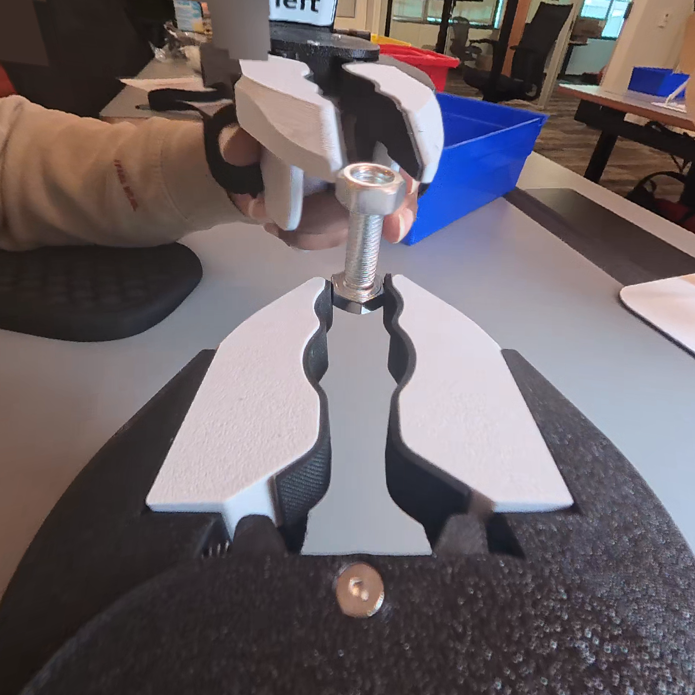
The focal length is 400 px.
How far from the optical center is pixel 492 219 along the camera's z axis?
1.577 ft

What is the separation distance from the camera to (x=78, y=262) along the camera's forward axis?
1.055 feet

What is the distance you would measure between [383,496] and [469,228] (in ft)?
1.149

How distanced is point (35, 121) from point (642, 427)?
0.478 meters

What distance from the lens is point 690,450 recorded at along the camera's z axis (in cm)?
24.5

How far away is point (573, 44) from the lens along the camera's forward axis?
4.496 m

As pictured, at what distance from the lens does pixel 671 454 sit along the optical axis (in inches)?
9.53

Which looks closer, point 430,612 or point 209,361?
point 430,612

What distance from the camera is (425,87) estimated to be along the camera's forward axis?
0.478 ft

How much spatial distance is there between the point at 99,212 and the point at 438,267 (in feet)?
0.952

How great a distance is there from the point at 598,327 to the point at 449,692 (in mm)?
353

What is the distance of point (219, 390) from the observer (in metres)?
0.086

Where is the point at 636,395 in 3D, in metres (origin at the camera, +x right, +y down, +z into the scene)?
(0.202, 0.030, 0.276)

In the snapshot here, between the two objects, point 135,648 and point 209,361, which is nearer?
point 135,648

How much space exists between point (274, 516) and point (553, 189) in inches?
25.78

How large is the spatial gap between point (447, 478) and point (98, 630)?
0.163 ft

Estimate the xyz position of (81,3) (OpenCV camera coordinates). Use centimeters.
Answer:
(-67.6, -89.0, 97.1)

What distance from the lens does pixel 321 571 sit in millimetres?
55

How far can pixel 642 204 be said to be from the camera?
1794mm

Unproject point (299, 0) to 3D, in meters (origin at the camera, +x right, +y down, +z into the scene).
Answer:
(-0.023, -0.174, 0.184)
